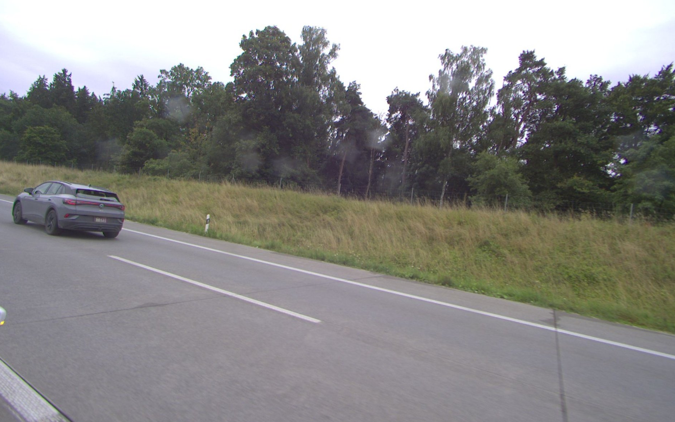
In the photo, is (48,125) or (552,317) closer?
(552,317)

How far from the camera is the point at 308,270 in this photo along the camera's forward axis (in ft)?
35.0

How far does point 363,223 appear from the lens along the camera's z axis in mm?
19593

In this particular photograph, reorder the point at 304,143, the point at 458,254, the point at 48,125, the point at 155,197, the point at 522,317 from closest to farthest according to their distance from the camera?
the point at 522,317 → the point at 458,254 → the point at 155,197 → the point at 304,143 → the point at 48,125

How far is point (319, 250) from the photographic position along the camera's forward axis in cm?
1529

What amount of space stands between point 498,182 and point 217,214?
2034 centimetres

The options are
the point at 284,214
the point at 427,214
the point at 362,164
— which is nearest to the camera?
the point at 427,214

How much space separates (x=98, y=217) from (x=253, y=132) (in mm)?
31282

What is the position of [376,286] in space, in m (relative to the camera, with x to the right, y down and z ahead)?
(1.04, 1.93, 9.38)

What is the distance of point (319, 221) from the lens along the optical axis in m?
20.5

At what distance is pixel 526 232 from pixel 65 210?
17.9 m

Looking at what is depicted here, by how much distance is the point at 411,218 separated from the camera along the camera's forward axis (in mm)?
19486

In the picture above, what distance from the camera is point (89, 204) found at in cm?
962

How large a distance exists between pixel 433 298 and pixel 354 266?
14.9 feet

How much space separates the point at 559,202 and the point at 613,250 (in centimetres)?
2096

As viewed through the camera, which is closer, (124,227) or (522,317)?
(522,317)

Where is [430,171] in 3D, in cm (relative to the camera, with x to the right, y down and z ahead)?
(1108, -454, 4219)

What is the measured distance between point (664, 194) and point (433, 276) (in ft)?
60.8

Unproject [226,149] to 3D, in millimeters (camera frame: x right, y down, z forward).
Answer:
(-11845, -6318, 38221)

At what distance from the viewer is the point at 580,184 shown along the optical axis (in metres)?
31.1

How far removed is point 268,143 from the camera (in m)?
38.1

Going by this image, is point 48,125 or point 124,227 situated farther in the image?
point 48,125

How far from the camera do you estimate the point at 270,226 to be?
2149 cm
